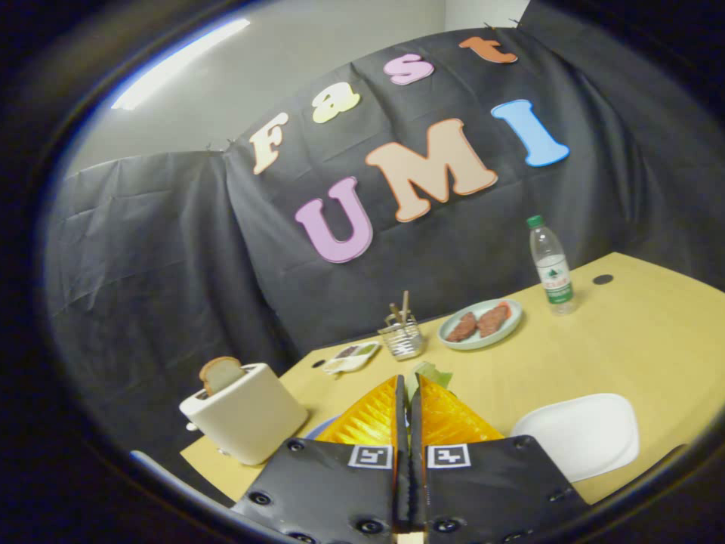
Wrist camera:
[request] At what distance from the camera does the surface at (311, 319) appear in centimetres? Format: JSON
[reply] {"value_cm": 104.9}
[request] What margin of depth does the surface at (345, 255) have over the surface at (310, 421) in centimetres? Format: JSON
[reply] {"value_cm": 51.3}
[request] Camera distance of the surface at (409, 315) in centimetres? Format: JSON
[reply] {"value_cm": 59.8}
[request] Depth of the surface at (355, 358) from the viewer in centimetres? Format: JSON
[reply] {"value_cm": 67.3}
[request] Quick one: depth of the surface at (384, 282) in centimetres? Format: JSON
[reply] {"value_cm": 89.6}
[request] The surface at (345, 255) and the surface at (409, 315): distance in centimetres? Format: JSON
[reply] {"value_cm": 43.7}
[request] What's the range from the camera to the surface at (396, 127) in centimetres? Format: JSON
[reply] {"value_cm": 75.1}
